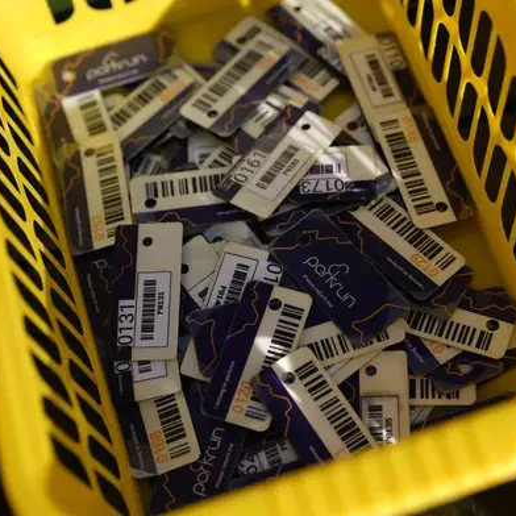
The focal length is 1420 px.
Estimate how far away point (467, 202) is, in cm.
58.0
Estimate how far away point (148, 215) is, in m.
0.574
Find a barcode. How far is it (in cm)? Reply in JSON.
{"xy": [407, 167], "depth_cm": 58.2}
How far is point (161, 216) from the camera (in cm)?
57.5
